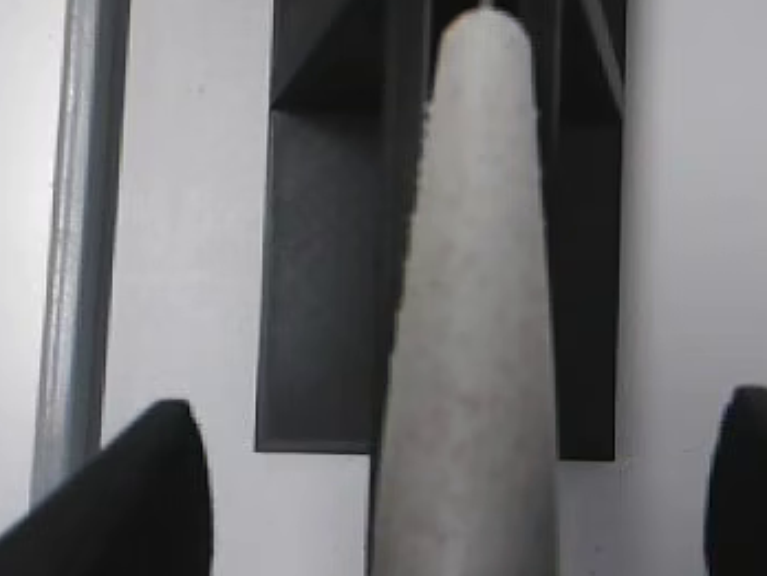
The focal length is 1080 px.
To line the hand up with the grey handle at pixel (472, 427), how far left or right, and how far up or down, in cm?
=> 0.0cm to the right / 1.8cm up.
